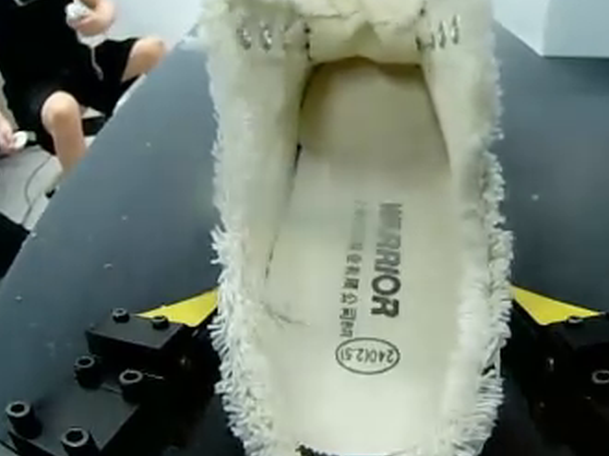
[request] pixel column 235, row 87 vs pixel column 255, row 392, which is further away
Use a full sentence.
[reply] Comparing how far pixel column 235, row 87 and pixel column 255, row 392 are from the camera, the farther is pixel column 235, row 87.
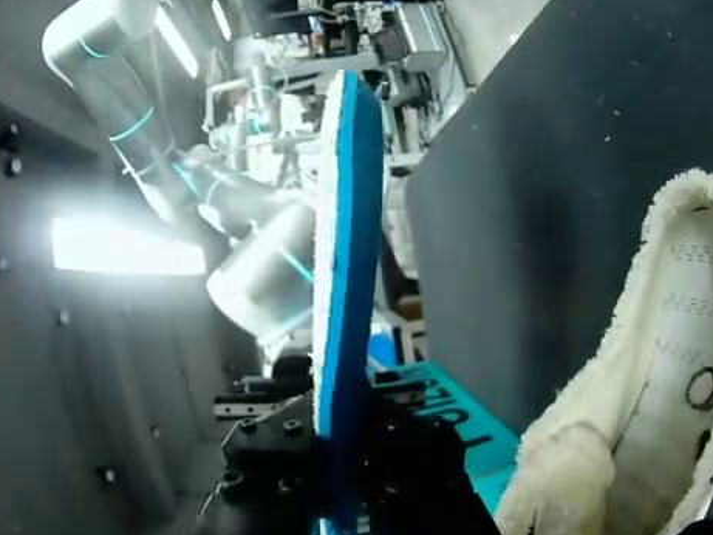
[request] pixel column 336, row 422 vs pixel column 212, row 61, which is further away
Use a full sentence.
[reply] Comparing how far pixel column 336, row 422 and pixel column 212, row 61 are from the camera, the farther is pixel column 212, row 61.
